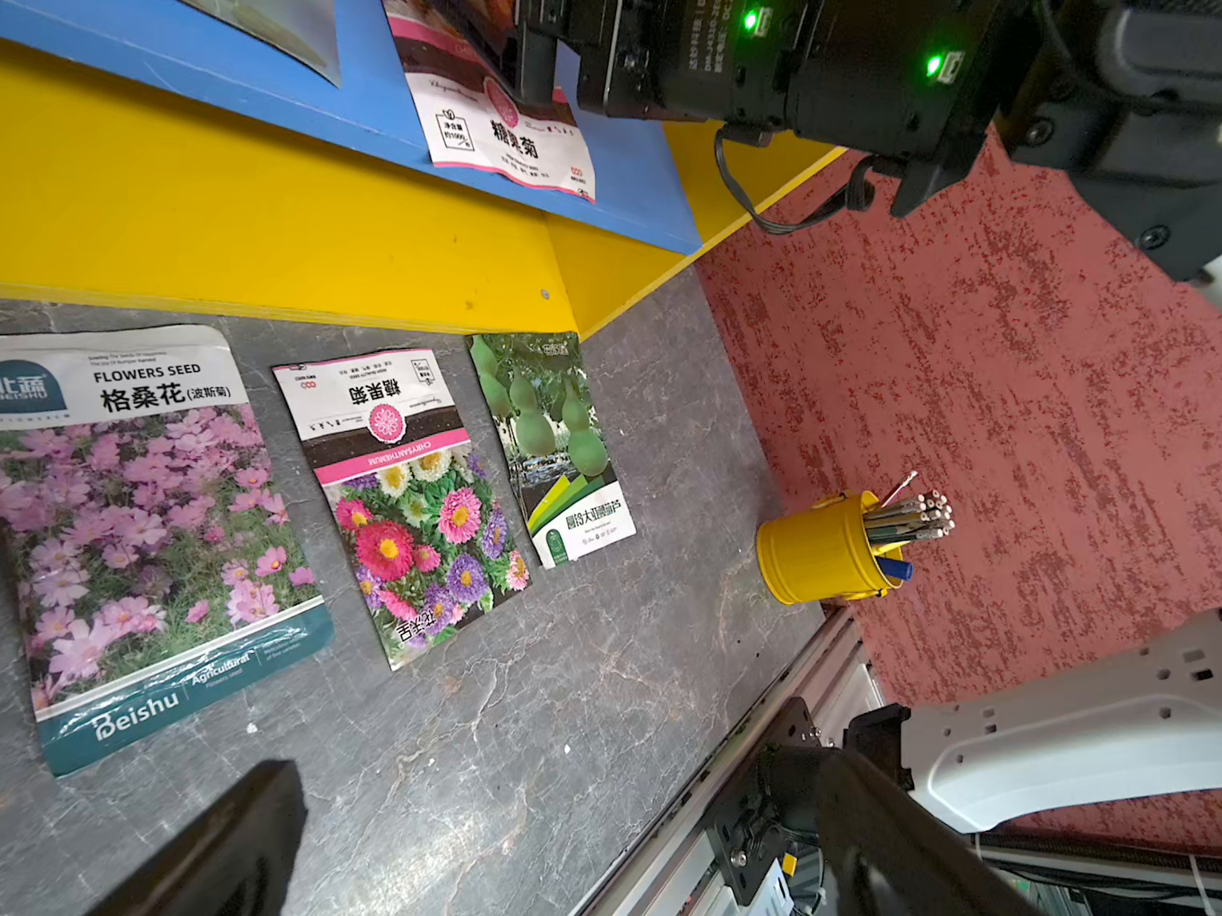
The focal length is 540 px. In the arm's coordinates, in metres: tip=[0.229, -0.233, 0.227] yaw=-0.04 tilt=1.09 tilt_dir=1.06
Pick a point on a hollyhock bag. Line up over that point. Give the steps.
Hollyhock bag: pixel (102, 431)
Where the gripper would land: (241, 764)
Error right in the image ≈ -0.086 m
Error up in the image ≈ 0.126 m
Image right, in the arm's axes = (cos(yaw), sin(yaw)) = (cos(-0.04), sin(-0.04)) = (0.999, -0.040)
Image up, in the arm's axes = (-sin(yaw), cos(yaw)) = (0.040, 0.999)
Move = error right × image right + error up × image up = -0.086 × (0.999, -0.040) + 0.126 × (0.040, 0.999) = (-0.081, 0.129) m
Target = tip + move = (0.229, -0.233) + (-0.081, 0.129) = (0.148, -0.104) m
Distance to move = √((-0.081)² + 0.129²) = 0.152 m
Lined up already (within 0.02 m)? 0.152 ≥ 0.02, so no
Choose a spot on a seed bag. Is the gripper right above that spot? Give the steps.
Seed bag: pixel (438, 565)
Where the gripper would land: (241, 764)
Error right in the image ≈ 0.088 m
Error up in the image ≈ 0.103 m
Image right, in the arm's axes = (cos(yaw), sin(yaw)) = (cos(-0.04), sin(-0.04)) = (0.999, -0.040)
Image up, in the arm's axes = (-sin(yaw), cos(yaw)) = (0.040, 0.999)
Move = error right × image right + error up × image up = 0.088 × (0.999, -0.040) + 0.103 × (0.040, 0.999) = (0.092, 0.099) m
Target = tip + move = (0.229, -0.233) + (0.092, 0.099) = (0.321, -0.134) m
Distance to move = √(0.092² + 0.099²) = 0.135 m
Lined up (within 0.02 m)? 0.135 ≥ 0.02, so no
